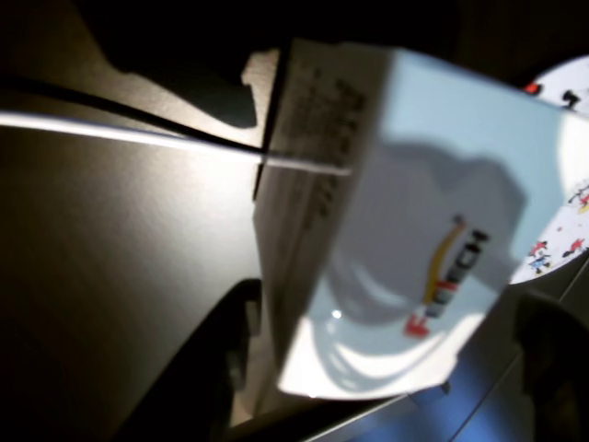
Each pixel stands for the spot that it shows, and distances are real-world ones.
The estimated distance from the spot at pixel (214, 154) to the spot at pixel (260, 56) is 0.047m.
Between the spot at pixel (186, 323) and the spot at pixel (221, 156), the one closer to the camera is the spot at pixel (221, 156).
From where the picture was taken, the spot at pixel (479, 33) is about 0.103m away.
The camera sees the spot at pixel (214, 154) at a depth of 0.112m.
